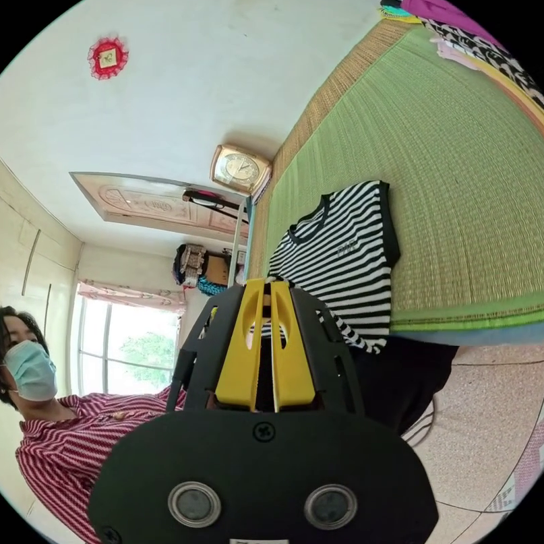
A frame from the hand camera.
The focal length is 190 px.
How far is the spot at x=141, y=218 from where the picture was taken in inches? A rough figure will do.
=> 98 inches
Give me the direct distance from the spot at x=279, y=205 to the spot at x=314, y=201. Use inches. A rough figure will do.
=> 17 inches
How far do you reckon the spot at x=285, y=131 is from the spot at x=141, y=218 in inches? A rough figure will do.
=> 100 inches
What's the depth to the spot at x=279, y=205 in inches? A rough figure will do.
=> 44 inches
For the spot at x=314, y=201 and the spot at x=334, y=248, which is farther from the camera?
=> the spot at x=314, y=201
